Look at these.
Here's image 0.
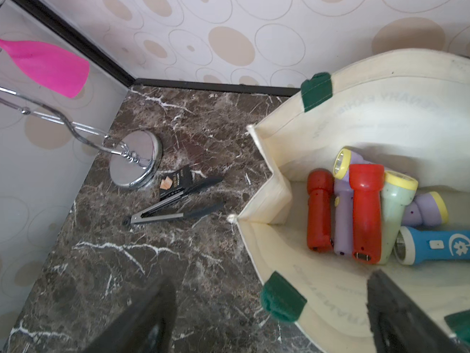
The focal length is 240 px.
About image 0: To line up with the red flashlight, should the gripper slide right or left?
Right

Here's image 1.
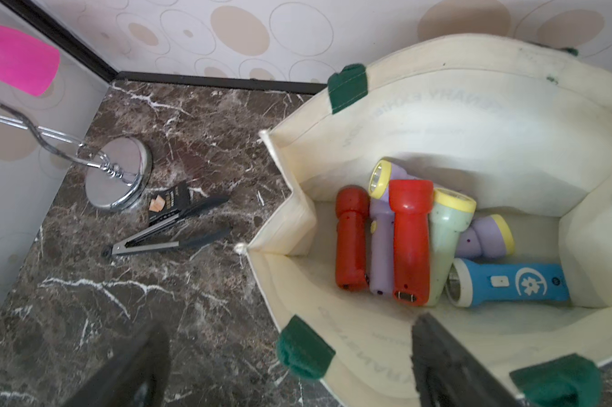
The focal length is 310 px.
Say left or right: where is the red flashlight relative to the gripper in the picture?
Right

